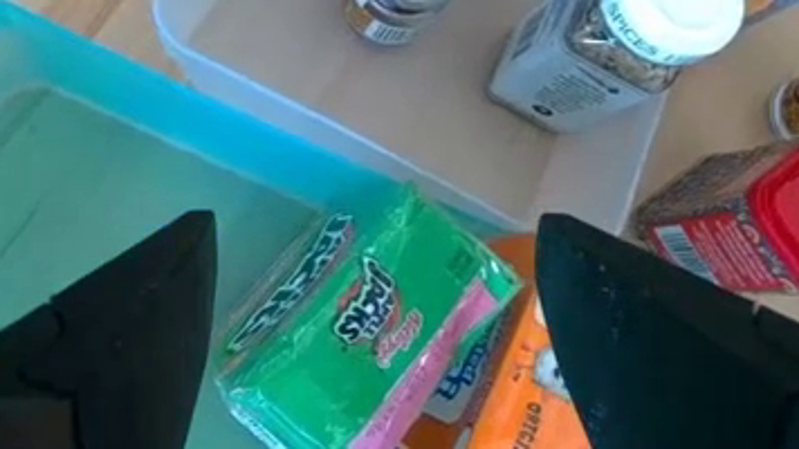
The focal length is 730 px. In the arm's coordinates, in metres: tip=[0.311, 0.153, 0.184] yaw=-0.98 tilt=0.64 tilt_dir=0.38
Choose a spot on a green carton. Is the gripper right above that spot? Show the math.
Green carton: at (353, 328)
Spot straight below the gripper: (295, 280)
Offset right in the image ≈ 0.010 m
Offset up in the image ≈ -0.013 m
Image right, in the arm's axes = (cos(yaw), sin(yaw)) = (cos(-0.98), sin(-0.98)) = (0.557, -0.830)
Image up, in the arm's axes = (-sin(yaw), cos(yaw)) = (0.830, 0.557)
Move = offset right × image right + offset up × image up = 0.010 × (0.557, -0.830) + (-0.013) × (0.830, 0.557) = (-0.005, -0.016) m
Goal = tip + move = (0.311, 0.153) + (-0.005, -0.016) = (0.306, 0.137) m
Length of the move = √((-0.005)² + (-0.016)²) = 0.017 m
Lined up (within 0.02 m)? 0.017 < 0.02, so yes
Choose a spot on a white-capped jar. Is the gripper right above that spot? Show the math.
White-capped jar: at (622, 25)
Spot straight below the gripper: (295, 280)
Offset right in the image ≈ 0.106 m
Offset up in the image ≈ 0.083 m
Image right, in the arm's axes = (cos(yaw), sin(yaw)) = (cos(-0.98), sin(-0.98)) = (0.557, -0.830)
Image up, in the arm's axes = (-sin(yaw), cos(yaw)) = (0.830, 0.557)
Move = offset right × image right + offset up × image up = 0.106 × (0.557, -0.830) + 0.083 × (0.830, 0.557) = (0.128, -0.042) m
Goal = tip + move = (0.311, 0.153) + (0.128, -0.042) = (0.439, 0.111) m
Length of the move = √(0.128² + (-0.042)²) = 0.135 m
Lined up (within 0.02 m)? 0.135 ≥ 0.02, so no
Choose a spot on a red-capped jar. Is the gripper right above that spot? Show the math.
Red-capped jar: at (779, 207)
Spot straight below the gripper: (295, 280)
Offset right in the image ≈ 0.175 m
Offset up in the image ≈ 0.029 m
Image right, in the arm's axes = (cos(yaw), sin(yaw)) = (cos(-0.98), sin(-0.98)) = (0.557, -0.830)
Image up, in the arm's axes = (-sin(yaw), cos(yaw)) = (0.830, 0.557)
Move = offset right × image right + offset up × image up = 0.175 × (0.557, -0.830) + 0.029 × (0.830, 0.557) = (0.122, -0.129) m
Goal = tip + move = (0.311, 0.153) + (0.122, -0.129) = (0.433, 0.024) m
Length of the move = √(0.122² + (-0.129)²) = 0.178 m
Lined up (within 0.02 m)? 0.178 ≥ 0.02, so no
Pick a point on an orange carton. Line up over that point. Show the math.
Orange carton: at (501, 418)
Spot straight below the gripper: (295, 280)
Offset right in the image ≈ 0.047 m
Offset up in the image ≈ -0.034 m
Image right, in the arm's axes = (cos(yaw), sin(yaw)) = (cos(-0.98), sin(-0.98)) = (0.557, -0.830)
Image up, in the arm's axes = (-sin(yaw), cos(yaw)) = (0.830, 0.557)
Move = offset right × image right + offset up × image up = 0.047 × (0.557, -0.830) + (-0.034) × (0.830, 0.557) = (-0.002, -0.058) m
Goal = tip + move = (0.311, 0.153) + (-0.002, -0.058) = (0.309, 0.095) m
Length of the move = √((-0.002)² + (-0.058)²) = 0.058 m
Lined up already (within 0.02 m)? 0.058 ≥ 0.02, so no
